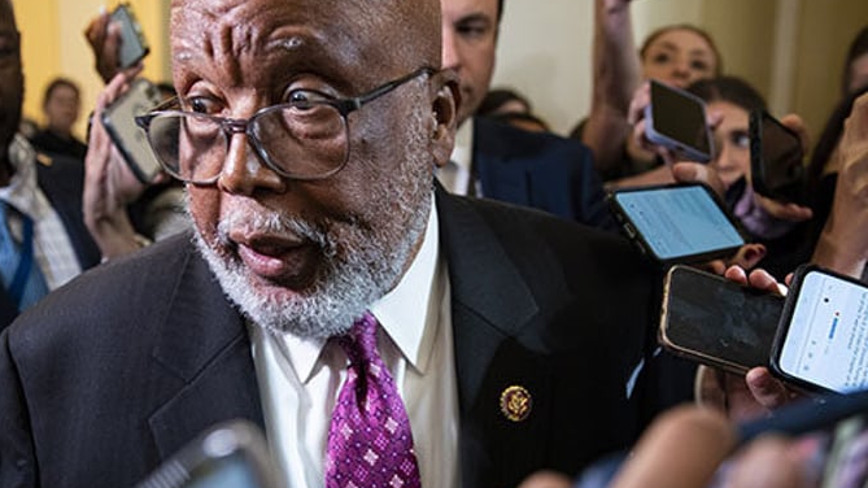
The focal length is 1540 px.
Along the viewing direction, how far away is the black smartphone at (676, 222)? 114.8 centimetres.
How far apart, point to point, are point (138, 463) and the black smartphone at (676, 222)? 43.4 centimetres.
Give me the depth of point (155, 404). 109.2 centimetres.
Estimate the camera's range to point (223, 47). 101.8 centimetres.
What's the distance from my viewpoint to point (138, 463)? 108.4 centimetres.
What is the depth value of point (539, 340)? 112.0 centimetres.
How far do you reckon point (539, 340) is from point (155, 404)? 28.1 centimetres.
